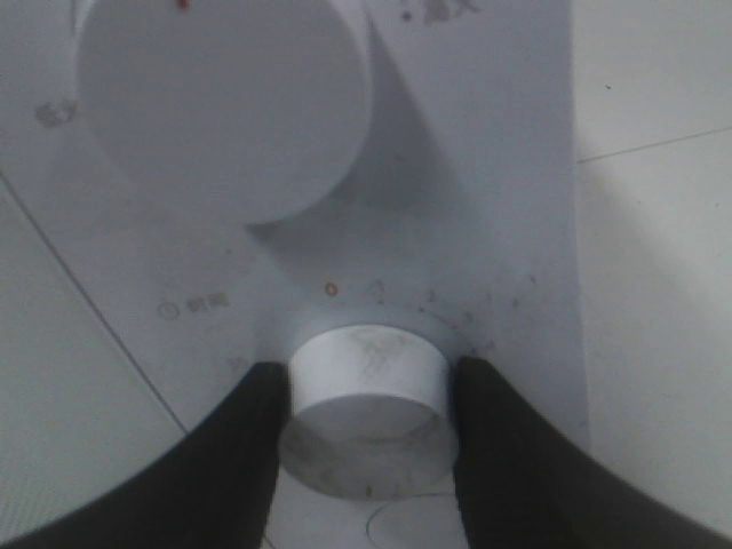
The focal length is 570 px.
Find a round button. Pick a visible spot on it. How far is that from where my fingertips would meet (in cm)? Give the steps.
Where the fingertips would meet: at (367, 400), depth ≈ 12.0 cm
Round button: at (230, 105), depth ≈ 7.4 cm
Ahead = object depth − fingertip depth = 7.4 − 12.0 = -4.6 cm
Right of the fingertips ≈ -1.8 cm
Down from the fingertips ≈ -5.0 cm
Total distance = √(ahead² + right² + down²) = √((-4.6)² + (-1.8)² + (-5.0)²) = 7.0 cm
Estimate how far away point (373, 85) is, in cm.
8.9
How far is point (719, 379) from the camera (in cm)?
22.4
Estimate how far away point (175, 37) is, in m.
0.069
